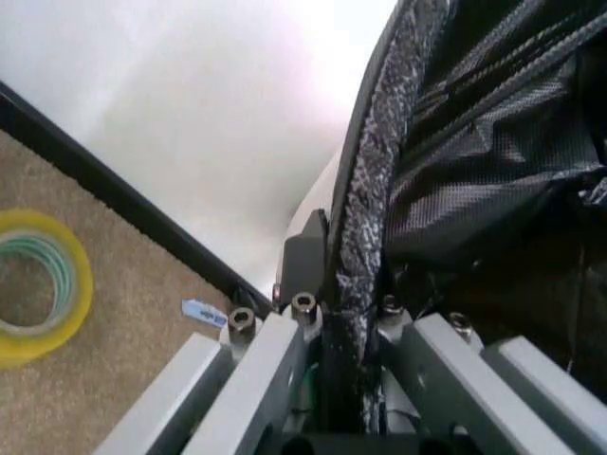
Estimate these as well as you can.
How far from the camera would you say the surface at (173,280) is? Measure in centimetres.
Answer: approximately 52.4 centimetres
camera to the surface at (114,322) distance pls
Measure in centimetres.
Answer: approximately 42.5 centimetres
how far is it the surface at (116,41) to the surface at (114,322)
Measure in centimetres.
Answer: approximately 27.5 centimetres
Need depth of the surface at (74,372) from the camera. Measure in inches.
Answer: approximately 14.6 inches
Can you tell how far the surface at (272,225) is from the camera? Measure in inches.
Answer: approximately 20.0 inches
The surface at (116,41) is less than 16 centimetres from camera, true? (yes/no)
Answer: no
